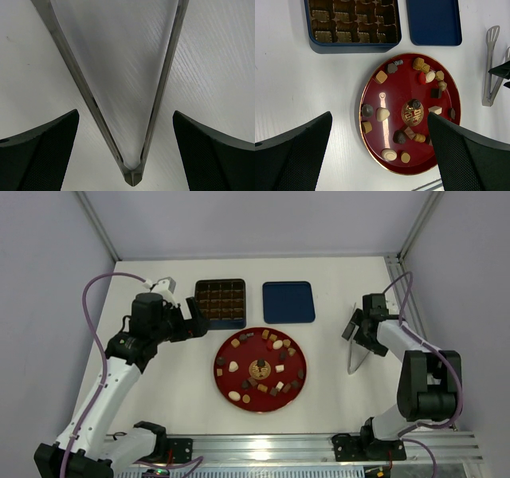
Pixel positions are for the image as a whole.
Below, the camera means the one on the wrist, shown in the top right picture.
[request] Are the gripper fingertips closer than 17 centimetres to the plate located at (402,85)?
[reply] No.
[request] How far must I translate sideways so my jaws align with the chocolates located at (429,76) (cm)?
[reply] right 12.9
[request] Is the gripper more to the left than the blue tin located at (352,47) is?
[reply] No.
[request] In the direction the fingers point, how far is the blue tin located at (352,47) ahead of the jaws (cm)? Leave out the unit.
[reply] 18.5
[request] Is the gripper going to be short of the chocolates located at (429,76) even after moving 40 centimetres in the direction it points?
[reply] No.
